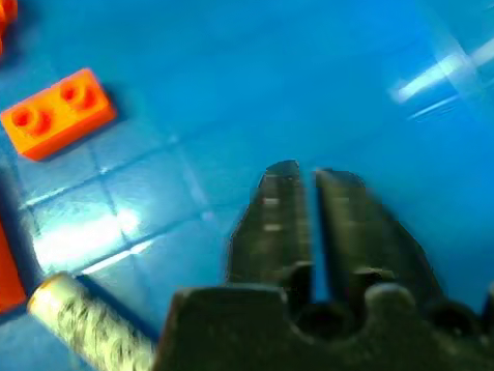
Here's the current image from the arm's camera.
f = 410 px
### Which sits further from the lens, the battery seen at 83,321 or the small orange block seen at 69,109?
It would be the small orange block.

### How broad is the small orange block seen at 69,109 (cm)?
About 1.9 cm across.

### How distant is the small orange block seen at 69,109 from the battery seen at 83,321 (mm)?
About 66 mm apart.

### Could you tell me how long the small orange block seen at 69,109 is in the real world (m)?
It comes to about 0.033 m.

